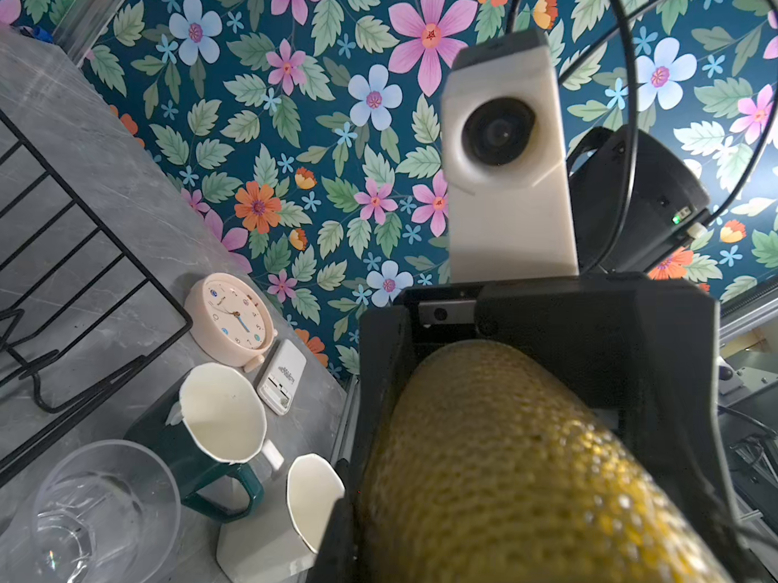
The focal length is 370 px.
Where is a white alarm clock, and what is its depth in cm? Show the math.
Pixel: (234, 333)
Endpoints: (194, 286), (264, 355)
Apparent size = √((264 − 194)² + (355 − 286)²) = 98 px
Real size ≈ 12.4 cm
Depth = focal length × real size ÷ apparent size = 370 × 12.4 ÷ 98 = 46.8 cm
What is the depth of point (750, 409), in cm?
58.5
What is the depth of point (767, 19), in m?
0.515
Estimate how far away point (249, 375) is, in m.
0.520
